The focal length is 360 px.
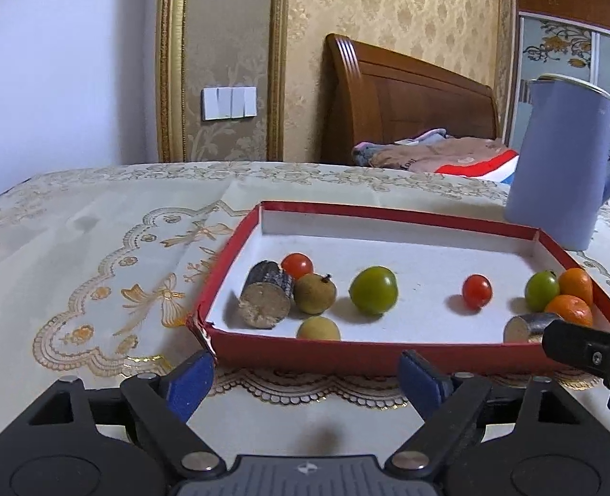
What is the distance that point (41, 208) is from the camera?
1.411 ft

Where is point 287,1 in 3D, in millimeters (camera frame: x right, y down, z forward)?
(-54, -756, 908)

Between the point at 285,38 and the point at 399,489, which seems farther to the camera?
the point at 285,38

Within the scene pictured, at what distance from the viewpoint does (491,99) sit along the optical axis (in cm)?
220.5

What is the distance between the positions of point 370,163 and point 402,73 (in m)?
0.587

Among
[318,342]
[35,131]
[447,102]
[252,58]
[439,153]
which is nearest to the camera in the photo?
[318,342]

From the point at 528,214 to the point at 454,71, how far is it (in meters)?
1.860

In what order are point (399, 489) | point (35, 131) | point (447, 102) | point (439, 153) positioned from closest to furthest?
point (399, 489) < point (35, 131) < point (439, 153) < point (447, 102)

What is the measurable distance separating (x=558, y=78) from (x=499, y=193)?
0.275m

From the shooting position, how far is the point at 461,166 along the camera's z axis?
1192mm

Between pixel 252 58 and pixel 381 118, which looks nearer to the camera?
pixel 252 58

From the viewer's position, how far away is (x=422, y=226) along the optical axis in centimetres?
35.2

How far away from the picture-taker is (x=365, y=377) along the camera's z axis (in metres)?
0.198

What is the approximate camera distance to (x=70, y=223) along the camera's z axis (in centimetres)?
37.9

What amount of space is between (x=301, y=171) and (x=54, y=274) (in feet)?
1.362

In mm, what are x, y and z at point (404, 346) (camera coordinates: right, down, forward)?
(52, 51, 176)

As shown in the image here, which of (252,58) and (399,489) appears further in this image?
(252,58)

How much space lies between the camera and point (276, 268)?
0.783ft

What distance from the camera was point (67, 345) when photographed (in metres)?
0.200

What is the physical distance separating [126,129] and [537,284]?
95.2cm

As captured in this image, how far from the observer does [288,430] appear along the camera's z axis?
0.163 meters

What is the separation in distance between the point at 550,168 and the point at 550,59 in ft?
11.347

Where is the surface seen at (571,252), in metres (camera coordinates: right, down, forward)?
(0.360, 0.000, 0.388)
